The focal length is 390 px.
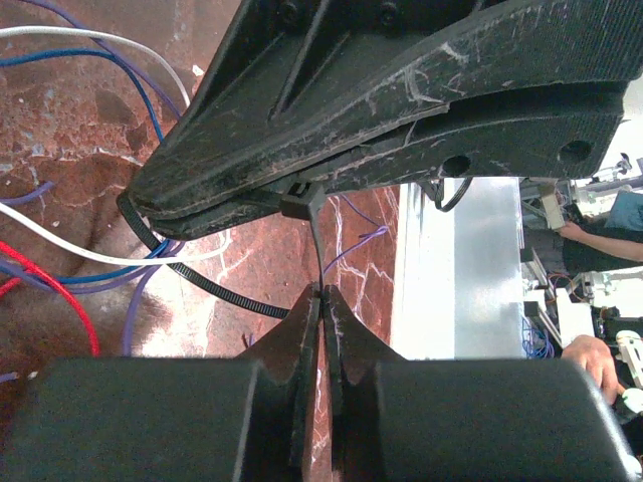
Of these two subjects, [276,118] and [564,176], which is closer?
[276,118]

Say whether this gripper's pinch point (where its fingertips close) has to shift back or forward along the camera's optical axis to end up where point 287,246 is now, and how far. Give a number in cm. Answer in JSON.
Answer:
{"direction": "forward", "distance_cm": 7.6}

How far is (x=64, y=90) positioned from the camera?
5.51 inches

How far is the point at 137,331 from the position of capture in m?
0.148

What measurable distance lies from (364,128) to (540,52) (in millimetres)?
43

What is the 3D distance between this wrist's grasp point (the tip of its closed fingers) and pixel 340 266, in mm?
117

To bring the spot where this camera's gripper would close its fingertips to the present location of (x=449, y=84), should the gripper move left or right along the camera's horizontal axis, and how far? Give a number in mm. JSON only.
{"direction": "right", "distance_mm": 35}

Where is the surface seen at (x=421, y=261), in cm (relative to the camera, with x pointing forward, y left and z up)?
(38.0, -9.6, -1.9)

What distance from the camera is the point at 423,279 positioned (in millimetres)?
376

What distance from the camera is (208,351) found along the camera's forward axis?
17.2cm

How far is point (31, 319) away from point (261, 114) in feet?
0.323

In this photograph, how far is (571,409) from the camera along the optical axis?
31 mm

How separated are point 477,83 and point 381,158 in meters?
0.028

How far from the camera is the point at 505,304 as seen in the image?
0.629m

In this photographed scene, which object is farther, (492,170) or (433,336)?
(433,336)

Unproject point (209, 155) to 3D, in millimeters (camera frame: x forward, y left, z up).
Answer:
(86, 25, 19)

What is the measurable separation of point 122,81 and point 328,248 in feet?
0.485

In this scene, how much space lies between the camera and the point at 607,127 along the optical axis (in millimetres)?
100

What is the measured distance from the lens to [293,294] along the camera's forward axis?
0.734 feet

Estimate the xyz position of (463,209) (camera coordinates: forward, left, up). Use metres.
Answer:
(0.514, -0.185, 0.043)

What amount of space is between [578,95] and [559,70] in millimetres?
14

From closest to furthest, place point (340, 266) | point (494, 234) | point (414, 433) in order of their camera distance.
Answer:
point (414, 433)
point (340, 266)
point (494, 234)

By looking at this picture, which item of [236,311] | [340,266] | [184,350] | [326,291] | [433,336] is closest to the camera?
[326,291]

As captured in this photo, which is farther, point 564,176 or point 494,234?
point 494,234

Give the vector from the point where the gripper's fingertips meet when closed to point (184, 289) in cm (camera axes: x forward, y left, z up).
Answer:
(1.7, 5.3, -0.2)

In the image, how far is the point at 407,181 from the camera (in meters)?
0.106

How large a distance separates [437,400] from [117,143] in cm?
15.9
